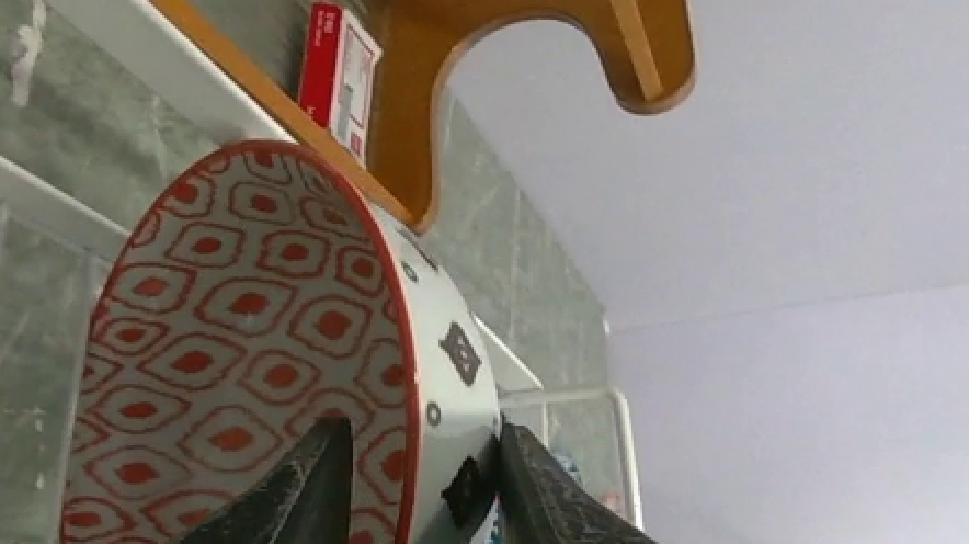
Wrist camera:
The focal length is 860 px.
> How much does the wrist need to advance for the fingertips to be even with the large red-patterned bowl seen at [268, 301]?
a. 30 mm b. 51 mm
b
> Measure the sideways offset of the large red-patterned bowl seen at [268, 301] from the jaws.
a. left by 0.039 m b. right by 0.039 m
a
